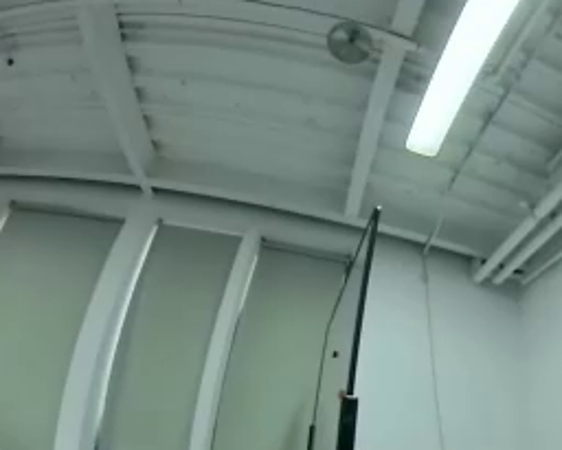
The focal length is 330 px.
Depth of point (218, 343) from the viewer (metres)? Leave out the unit.
=> 2.22
Tell me how far into the scene point (413, 369) sits, measured from the camera. Report lengths in metres. Leave out the unit.
=> 1.96
Need depth of point (470, 45) from the camera. Report lengths in metres. Leave out the unit.
=> 1.21
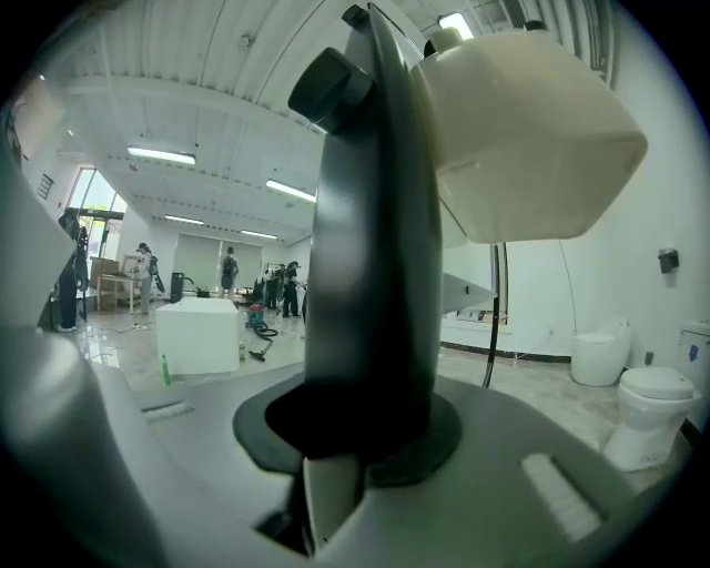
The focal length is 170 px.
Depth of point (453, 342) from the viewer (metres)? Leave out the unit.
=> 2.07
Tell me how far into the scene point (306, 210) sits, measured from the camera. Report lengths in metres. Leave out the unit.
=> 3.94
Need depth of point (243, 162) from the camera. Report lengths in metres. Leave out the unit.
=> 2.05
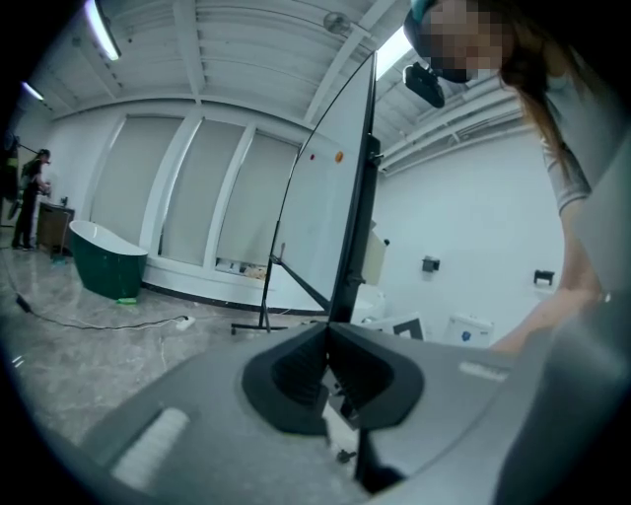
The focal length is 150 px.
Depth of point (251, 183) from the viewer (metres)? Leave out the unit.
=> 1.73
Tell me how far into the scene point (268, 306) sits, measured from the camera. Report lengths in metres. Leave out the unit.
=> 1.73
Need depth of point (401, 140) from the camera. Report lengths in metres. Leave out the unit.
=> 1.41
